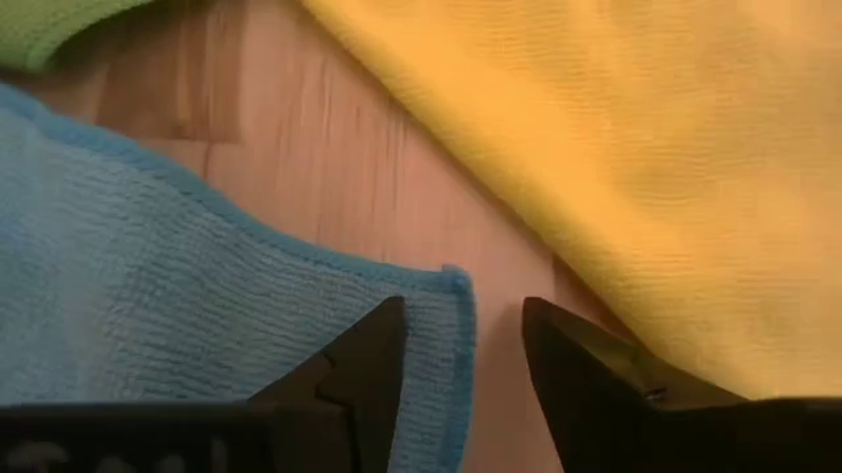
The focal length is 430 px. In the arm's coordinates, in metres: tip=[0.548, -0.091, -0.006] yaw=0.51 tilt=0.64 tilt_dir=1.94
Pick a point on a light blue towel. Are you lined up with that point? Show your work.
Light blue towel: at (171, 302)
Spot straight below the gripper: (463, 311)
Gap right in the picture: about -0.071 m
Gap up in the picture: about 0.001 m
Picture right, in the arm's axes = (cos(yaw), sin(yaw)) = (cos(0.51), sin(0.51)) = (0.873, 0.488)
Picture up, in the arm's axes = (-sin(yaw), cos(yaw)) = (-0.488, 0.873)
Move = gap right * picture right + gap up * picture up = -0.071 * (0.873, 0.488) + 0.001 * (-0.488, 0.873) = (-0.062, -0.034) m
Goal = tip + move = (0.548, -0.091) + (-0.062, -0.034) = (0.486, -0.125) m
Distance to move = sqrt((-0.062)^2 + (-0.034)^2) = 0.071 m
Lined up (within 0.02 m)? 0.071 >= 0.02, so no
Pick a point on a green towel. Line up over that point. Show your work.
Green towel: at (40, 21)
Spot straight below the gripper: (463, 311)
Gap right in the picture: about -0.107 m
Gap up in the picture: about 0.068 m
Picture right, in the arm's axes = (cos(yaw), sin(yaw)) = (cos(0.51), sin(0.51)) = (0.873, 0.488)
Picture up, in the arm's axes = (-sin(yaw), cos(yaw)) = (-0.488, 0.873)
Move = gap right * picture right + gap up * picture up = -0.107 * (0.873, 0.488) + 0.068 * (-0.488, 0.873) = (-0.127, 0.007) m
Goal = tip + move = (0.548, -0.091) + (-0.127, 0.007) = (0.421, -0.084) m
Distance to move = sqrt((-0.127)^2 + 0.007^2) = 0.127 m
Lined up before moving (within 0.02 m)? 0.127 >= 0.02, so no
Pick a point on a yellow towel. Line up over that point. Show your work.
Yellow towel: at (638, 113)
Spot straight below the gripper: (463, 311)
Gap right in the picture: about 0.048 m
Gap up in the picture: about 0.052 m
Picture right, in the arm's axes = (cos(yaw), sin(yaw)) = (cos(0.51), sin(0.51)) = (0.873, 0.488)
Picture up, in the arm's axes = (-sin(yaw), cos(yaw)) = (-0.488, 0.873)
Move = gap right * picture right + gap up * picture up = 0.048 * (0.873, 0.488) + 0.052 * (-0.488, 0.873) = (0.017, 0.069) m
Goal = tip + move = (0.548, -0.091) + (0.017, 0.069) = (0.565, -0.022) m
Distance to move = sqrt(0.017^2 + 0.069^2) = 0.071 m
Lined up before moving (within 0.02 m)? 0.071 >= 0.02, so no
